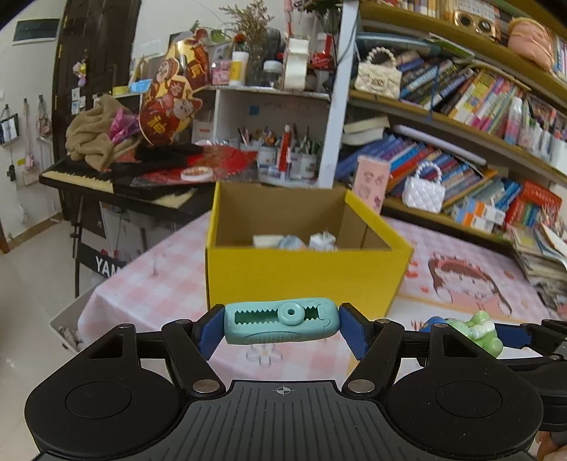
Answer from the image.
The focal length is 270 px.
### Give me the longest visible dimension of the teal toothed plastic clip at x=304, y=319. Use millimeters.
56 mm

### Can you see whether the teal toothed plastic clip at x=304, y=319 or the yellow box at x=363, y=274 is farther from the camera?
the yellow box

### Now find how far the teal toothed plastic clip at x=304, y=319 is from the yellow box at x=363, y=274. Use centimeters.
18.1 cm

